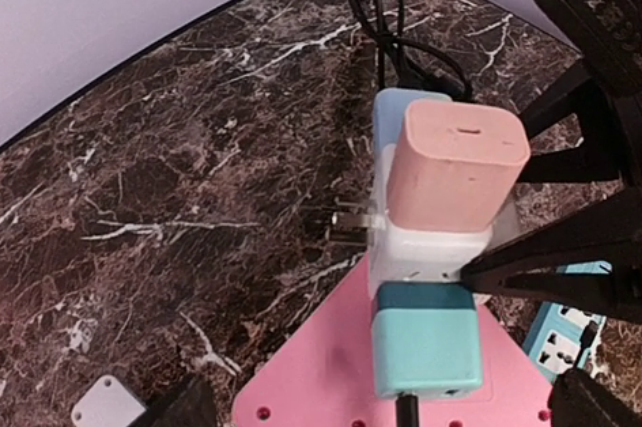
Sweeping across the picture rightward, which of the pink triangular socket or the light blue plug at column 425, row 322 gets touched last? the light blue plug
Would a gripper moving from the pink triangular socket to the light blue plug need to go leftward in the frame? no
